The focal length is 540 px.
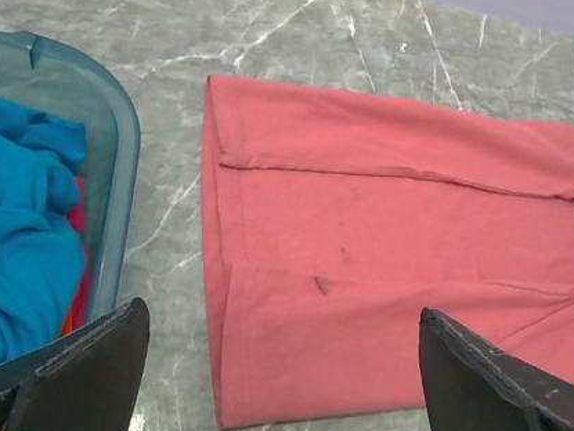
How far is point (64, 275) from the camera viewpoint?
0.30 m

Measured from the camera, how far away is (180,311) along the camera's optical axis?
38.5cm

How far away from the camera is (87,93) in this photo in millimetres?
375

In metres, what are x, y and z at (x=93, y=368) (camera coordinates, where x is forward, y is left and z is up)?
(0.111, 0.040, -0.032)

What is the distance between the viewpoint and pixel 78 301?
30.7 centimetres

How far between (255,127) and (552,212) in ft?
1.01

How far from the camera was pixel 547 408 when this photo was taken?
76 millimetres

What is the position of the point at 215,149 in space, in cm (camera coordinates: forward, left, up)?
(45.6, 5.9, 5.4)

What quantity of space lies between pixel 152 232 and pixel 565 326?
36.0 centimetres

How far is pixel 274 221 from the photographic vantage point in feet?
1.44

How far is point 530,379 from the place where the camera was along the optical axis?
0.09 metres

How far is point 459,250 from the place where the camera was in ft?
1.57

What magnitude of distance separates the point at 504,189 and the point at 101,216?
37.0 cm

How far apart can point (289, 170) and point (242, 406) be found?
205 millimetres

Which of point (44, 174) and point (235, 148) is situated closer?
point (44, 174)

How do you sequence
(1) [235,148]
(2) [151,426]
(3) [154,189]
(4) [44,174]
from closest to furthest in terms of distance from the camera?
(4) [44,174], (2) [151,426], (3) [154,189], (1) [235,148]

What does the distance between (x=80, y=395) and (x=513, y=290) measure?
43.0 centimetres

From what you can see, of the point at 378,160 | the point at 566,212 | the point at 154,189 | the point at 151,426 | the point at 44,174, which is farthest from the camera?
the point at 566,212

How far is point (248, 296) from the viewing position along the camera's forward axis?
39.0 cm

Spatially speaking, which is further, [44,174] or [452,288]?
[452,288]

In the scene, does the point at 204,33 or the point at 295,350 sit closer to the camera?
the point at 295,350

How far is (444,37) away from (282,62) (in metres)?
0.21

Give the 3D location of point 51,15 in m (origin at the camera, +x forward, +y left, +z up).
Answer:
(0.484, 0.203, 0.172)
